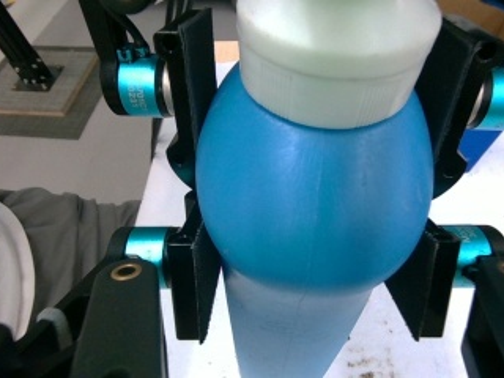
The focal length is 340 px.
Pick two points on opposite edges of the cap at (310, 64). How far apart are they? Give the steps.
Actual span: about 2.6 cm
Endpoints: (240, 64), (422, 64)
Apparent span = 422 - 240 = 182 px
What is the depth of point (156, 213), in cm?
39.3
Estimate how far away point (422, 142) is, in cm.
6.1
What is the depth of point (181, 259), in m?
0.075
